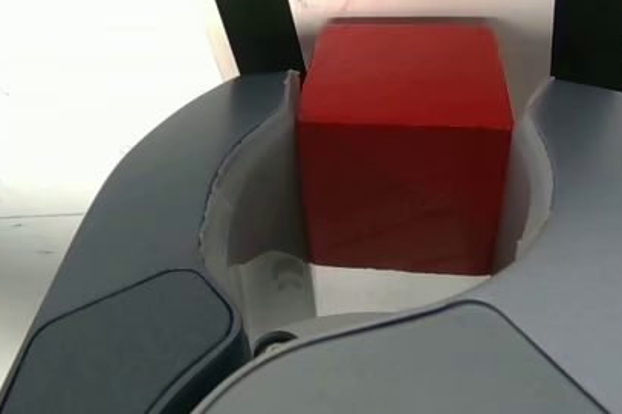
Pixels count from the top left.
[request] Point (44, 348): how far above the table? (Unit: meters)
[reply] around 0.098 m
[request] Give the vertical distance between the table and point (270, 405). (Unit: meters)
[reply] around 0.104 m
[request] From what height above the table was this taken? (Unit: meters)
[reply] around 0.128 m
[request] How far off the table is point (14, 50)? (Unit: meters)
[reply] around 0.000 m
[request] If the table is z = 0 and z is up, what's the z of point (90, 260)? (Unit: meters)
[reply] around 0.084 m
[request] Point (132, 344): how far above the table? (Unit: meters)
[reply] around 0.096 m
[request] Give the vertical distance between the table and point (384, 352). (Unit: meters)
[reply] around 0.098 m
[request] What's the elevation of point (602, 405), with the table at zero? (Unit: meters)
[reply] around 0.102 m
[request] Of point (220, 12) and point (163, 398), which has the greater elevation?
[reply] point (163, 398)
